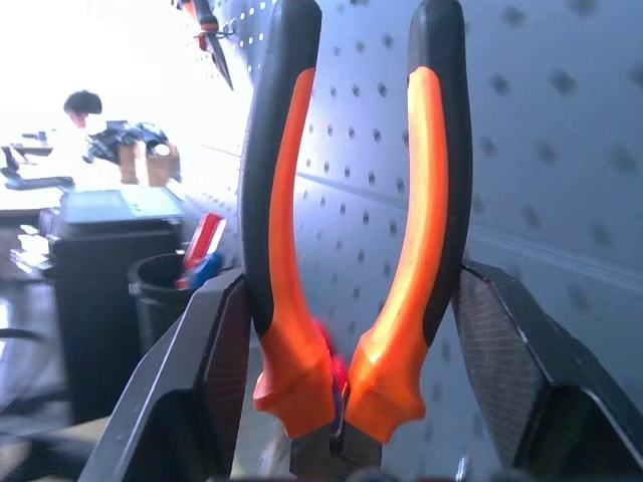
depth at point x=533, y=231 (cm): 15.1
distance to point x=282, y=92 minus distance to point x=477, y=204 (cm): -8.5
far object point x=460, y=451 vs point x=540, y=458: point x=460, y=451
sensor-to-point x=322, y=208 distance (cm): 27.9
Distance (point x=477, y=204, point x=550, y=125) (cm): 4.2
